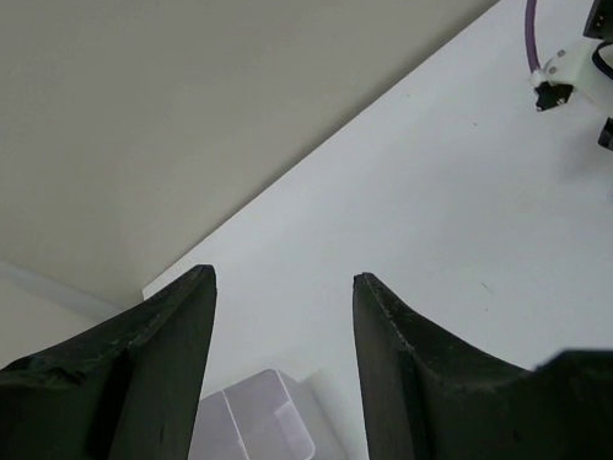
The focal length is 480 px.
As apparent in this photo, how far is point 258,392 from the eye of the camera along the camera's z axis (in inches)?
18.20

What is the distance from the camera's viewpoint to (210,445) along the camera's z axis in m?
0.430

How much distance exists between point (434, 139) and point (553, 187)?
154 millimetres

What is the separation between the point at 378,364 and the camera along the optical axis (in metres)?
0.096

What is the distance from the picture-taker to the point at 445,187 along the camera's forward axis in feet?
1.782

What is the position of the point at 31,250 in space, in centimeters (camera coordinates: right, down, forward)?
(-34.4, 2.5, 59.6)

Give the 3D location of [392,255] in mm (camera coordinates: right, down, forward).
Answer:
(94, 27, 532)

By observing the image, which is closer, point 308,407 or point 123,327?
point 123,327

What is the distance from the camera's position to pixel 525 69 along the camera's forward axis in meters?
0.572

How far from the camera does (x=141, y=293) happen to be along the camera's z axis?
28.21 inches

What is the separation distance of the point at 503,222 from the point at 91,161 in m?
0.458

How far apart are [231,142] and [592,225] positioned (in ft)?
1.363

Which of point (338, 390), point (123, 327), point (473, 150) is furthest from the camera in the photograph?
point (473, 150)

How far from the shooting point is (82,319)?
2.156 ft

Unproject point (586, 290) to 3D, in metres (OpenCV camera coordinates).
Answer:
(0.243, 0.053, 0.418)

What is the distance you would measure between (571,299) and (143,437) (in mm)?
425

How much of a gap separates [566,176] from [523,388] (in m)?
0.505

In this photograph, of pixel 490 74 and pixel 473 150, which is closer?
pixel 473 150

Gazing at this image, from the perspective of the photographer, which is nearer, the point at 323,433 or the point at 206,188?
the point at 323,433

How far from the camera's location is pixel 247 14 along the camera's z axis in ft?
1.714

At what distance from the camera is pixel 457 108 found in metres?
0.593

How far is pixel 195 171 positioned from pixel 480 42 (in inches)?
16.12

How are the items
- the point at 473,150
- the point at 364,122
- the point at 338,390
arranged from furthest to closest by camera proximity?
the point at 364,122 → the point at 473,150 → the point at 338,390
